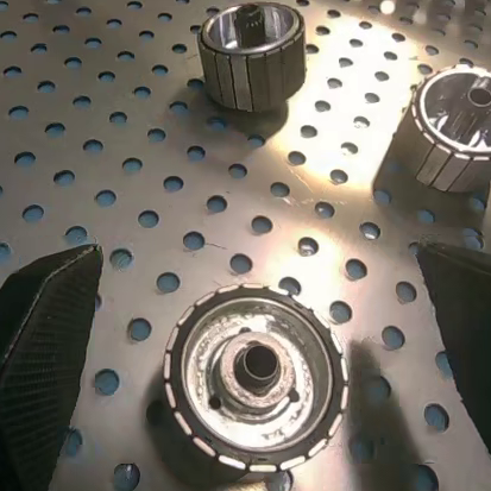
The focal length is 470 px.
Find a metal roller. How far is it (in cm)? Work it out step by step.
Pixel: (250, 43)
Endpoints: (250, 4), (254, 111)
Size in the image = √((254 − 250)² + (111 − 4)²) = 107 px
True size ≈ 3.5 cm
Distance from the camera = focal length × true size ÷ size in the image = 470 × 3.5 ÷ 107 = 15.4 cm
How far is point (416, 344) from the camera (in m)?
0.124
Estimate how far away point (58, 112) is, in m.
0.160
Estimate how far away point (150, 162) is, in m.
0.151
